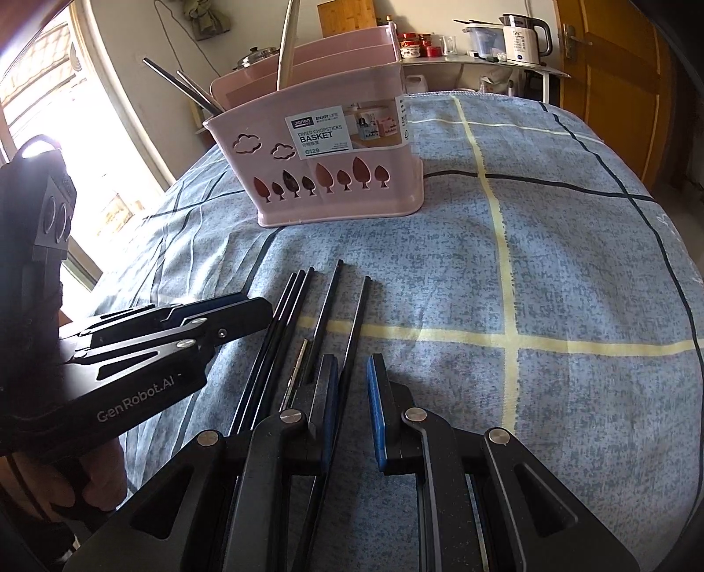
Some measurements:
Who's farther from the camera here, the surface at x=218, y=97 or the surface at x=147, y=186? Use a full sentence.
Comparing the surface at x=147, y=186 and the surface at x=218, y=97, the more distant object is the surface at x=147, y=186.
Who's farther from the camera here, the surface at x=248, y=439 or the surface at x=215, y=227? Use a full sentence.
Comparing the surface at x=215, y=227 and the surface at x=248, y=439, the more distant object is the surface at x=215, y=227.
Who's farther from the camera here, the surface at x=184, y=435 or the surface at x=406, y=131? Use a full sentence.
Comparing the surface at x=406, y=131 and the surface at x=184, y=435, the more distant object is the surface at x=406, y=131.
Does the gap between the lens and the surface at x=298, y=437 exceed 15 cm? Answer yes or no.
no
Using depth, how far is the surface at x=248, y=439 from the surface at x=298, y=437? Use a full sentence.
Measured point to point, the surface at x=248, y=439 and the surface at x=298, y=437 are 1.6 cm apart.
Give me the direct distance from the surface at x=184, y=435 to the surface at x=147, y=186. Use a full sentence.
Between the surface at x=184, y=435 and the surface at x=147, y=186, the distance is 164.7 cm.
